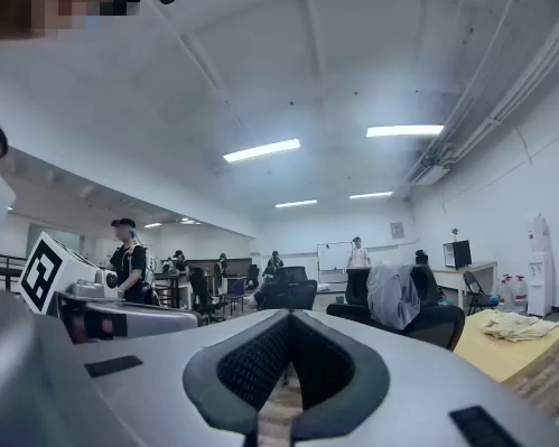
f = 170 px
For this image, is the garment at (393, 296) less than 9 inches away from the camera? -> no
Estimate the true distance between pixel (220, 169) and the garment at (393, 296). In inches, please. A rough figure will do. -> Looks like 177 inches.
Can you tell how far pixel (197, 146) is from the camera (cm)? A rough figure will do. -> Depth: 331 centimetres.
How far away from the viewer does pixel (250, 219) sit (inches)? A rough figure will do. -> Roughly 225 inches from the viewpoint.
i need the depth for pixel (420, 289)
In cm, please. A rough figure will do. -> Roughly 44 centimetres from the viewpoint.
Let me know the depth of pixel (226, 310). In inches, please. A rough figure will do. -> I'd say 140 inches.
